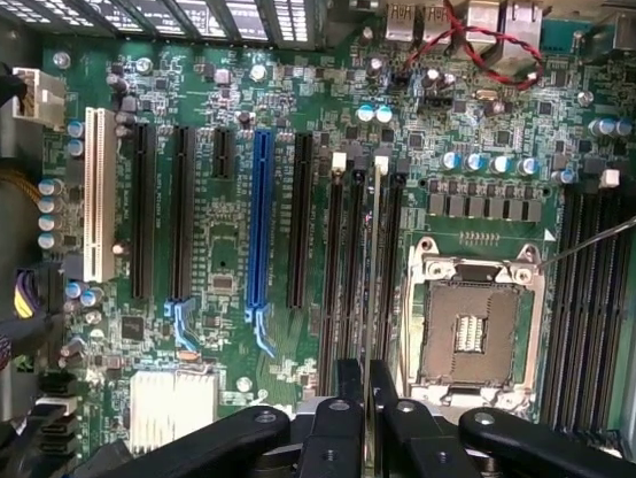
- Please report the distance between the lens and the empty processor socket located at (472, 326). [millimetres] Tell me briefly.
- About 242 mm.
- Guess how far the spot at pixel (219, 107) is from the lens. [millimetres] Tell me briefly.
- Roughly 235 mm from the viewpoint.
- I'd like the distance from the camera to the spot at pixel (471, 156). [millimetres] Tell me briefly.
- The spot at pixel (471, 156) sits about 227 mm away.
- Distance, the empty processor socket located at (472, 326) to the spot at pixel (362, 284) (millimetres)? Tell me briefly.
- That's roughly 65 mm.
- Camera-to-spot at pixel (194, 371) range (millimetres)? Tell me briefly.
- Roughly 238 mm.
